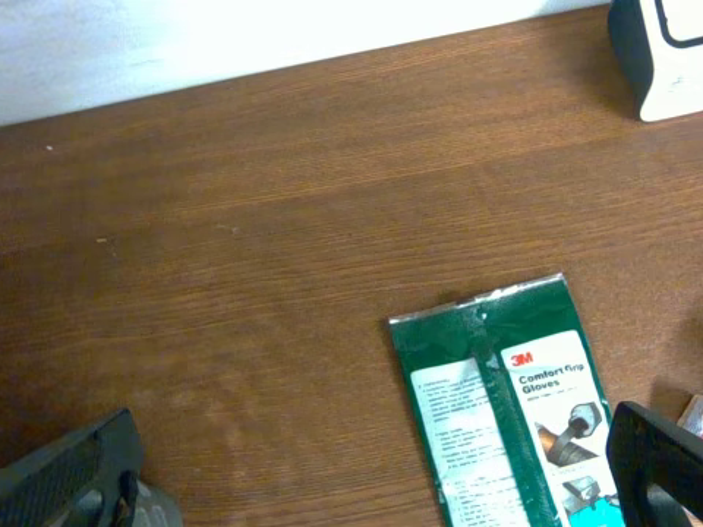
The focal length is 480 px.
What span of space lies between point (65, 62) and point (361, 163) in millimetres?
291

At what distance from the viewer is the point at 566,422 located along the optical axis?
32.5 centimetres

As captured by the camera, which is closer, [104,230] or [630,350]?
[630,350]

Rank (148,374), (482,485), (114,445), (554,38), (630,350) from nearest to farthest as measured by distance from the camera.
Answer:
1. (114,445)
2. (482,485)
3. (630,350)
4. (148,374)
5. (554,38)

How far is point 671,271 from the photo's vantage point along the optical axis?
14.36 inches

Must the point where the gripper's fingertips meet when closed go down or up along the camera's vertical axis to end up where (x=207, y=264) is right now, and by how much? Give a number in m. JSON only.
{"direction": "up", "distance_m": 0.033}

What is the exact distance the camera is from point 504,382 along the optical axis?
341mm

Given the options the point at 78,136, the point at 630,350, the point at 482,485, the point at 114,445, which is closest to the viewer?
the point at 114,445

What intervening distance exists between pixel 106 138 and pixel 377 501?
42.8 centimetres

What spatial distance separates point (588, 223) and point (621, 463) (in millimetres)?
342

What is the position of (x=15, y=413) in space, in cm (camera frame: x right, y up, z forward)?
(-28.0, -12.6, 40.8)

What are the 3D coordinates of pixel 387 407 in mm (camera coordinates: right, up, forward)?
(28, -111, 364)

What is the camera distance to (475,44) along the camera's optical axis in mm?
463

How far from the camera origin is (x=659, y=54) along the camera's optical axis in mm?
357

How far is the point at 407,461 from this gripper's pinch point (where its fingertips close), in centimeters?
28.1

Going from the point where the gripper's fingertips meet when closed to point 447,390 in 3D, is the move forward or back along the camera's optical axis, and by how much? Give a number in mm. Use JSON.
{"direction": "forward", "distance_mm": 251}

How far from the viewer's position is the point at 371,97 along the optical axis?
46.0cm

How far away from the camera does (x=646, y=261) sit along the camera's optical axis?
370 millimetres

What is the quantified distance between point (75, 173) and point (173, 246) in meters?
0.14

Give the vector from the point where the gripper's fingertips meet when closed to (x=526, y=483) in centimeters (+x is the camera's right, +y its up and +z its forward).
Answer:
(11.5, -11.6, 22.0)

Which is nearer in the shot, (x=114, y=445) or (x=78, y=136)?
(x=114, y=445)

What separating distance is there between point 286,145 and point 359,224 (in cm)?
11.1

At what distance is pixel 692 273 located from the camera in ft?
1.19

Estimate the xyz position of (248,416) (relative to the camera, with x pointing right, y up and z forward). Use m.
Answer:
(-0.081, -0.121, 0.378)

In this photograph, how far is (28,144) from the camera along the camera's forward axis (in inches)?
19.87

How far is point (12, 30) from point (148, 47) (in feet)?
0.34

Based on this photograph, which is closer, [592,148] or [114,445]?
[114,445]
